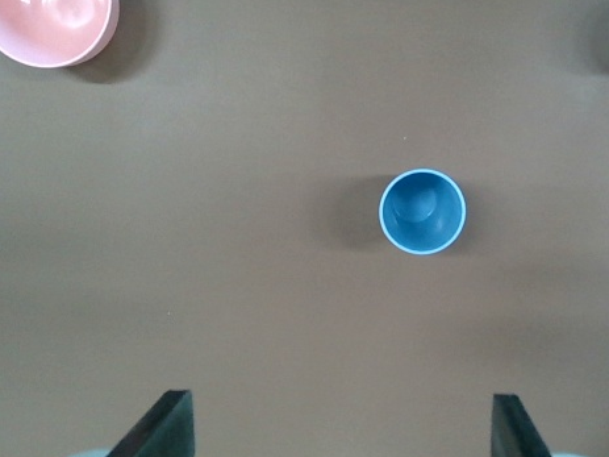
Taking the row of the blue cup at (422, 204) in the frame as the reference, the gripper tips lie below it.
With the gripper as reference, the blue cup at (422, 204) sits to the right.
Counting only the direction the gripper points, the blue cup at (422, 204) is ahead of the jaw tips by 0.404 m.
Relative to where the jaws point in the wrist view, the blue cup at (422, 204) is 0.031 m up.
